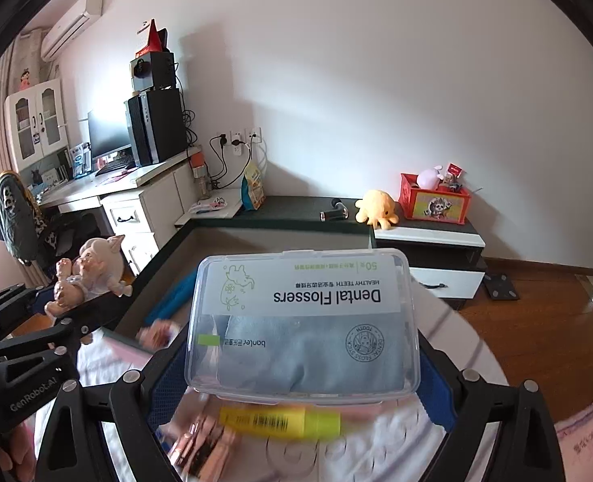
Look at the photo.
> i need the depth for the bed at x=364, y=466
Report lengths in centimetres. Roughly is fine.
Its depth is about 13 cm.
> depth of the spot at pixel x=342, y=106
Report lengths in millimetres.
I'd say 1069 mm.
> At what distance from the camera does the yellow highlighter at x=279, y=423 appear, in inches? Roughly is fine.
It's 6 in away.
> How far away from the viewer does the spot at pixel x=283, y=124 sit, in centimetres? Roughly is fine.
117 cm from the camera.
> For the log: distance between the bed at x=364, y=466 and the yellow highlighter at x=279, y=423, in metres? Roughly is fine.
It comes to 0.08 m.
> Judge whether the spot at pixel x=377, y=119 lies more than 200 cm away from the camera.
No
